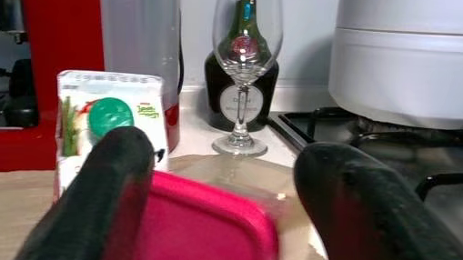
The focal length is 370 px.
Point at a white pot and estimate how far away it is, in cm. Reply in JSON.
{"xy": [411, 79], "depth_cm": 36.2}
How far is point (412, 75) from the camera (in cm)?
36.1
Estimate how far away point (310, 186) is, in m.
0.097
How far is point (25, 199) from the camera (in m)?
0.301
